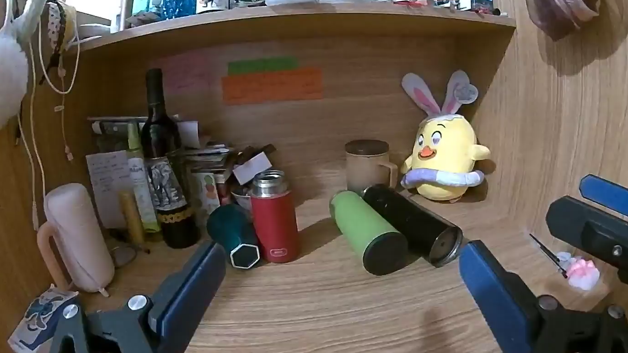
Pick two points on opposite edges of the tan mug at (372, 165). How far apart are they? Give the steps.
Actual size ≈ 9.9 cm
Edges: (346, 166), (395, 165)
Size in the image = sqrt((395 - 346)^2 + (166 - 165)^2) = 49 px
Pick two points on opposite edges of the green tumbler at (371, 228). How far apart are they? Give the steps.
Actual size ≈ 5.9 cm
Edges: (349, 243), (385, 220)
Size in the image = sqrt((385 - 349)^2 + (243 - 220)^2) = 43 px
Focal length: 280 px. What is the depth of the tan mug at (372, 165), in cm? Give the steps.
Depth = focal length * actual size / size in the image = 280 * 9.9 / 49 = 56.6 cm
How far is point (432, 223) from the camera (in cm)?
37.1
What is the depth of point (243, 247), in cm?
35.3
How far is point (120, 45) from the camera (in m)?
0.31
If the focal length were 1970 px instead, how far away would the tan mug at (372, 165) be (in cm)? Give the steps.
Depth = focal length * actual size / size in the image = 1970 * 9.9 / 49 = 398.0 cm
